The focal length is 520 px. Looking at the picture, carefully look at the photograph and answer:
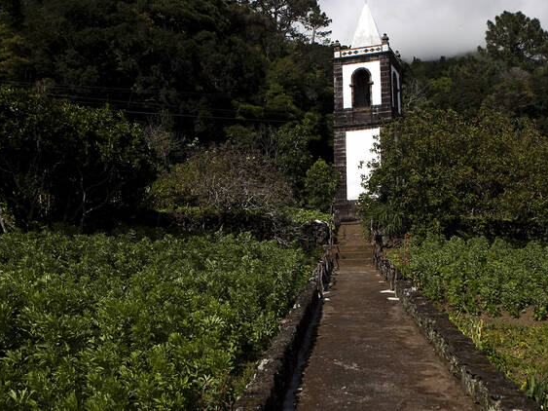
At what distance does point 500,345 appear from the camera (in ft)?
28.9

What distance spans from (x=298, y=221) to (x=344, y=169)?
6.53m

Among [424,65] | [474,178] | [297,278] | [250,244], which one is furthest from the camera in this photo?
[424,65]

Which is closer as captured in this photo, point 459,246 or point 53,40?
point 459,246

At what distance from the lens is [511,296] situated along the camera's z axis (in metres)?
11.0

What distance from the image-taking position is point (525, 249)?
1668 cm

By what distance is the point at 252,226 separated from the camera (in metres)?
22.0

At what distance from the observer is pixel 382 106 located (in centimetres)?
2821

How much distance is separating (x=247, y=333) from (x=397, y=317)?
406cm

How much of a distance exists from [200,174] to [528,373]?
1959 cm

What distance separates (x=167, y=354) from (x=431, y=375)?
3.63 meters

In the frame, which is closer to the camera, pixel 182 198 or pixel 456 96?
pixel 182 198

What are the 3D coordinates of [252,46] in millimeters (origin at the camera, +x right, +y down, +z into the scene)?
(-2035, -15299, 49884)

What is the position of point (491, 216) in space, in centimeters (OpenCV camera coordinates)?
(852, 44, 1991)

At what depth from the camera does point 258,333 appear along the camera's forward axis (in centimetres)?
763

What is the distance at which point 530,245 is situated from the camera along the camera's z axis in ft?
57.3

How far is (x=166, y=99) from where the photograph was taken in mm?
35629

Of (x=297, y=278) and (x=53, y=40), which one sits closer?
(x=297, y=278)

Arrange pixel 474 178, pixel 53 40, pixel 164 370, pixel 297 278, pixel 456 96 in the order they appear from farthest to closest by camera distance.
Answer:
pixel 456 96, pixel 53 40, pixel 474 178, pixel 297 278, pixel 164 370

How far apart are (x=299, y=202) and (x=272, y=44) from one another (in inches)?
1034

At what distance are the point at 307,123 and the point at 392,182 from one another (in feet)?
55.8

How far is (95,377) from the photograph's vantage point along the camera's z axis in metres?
4.26

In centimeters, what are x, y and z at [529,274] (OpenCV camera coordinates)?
(612, 165, 1213)
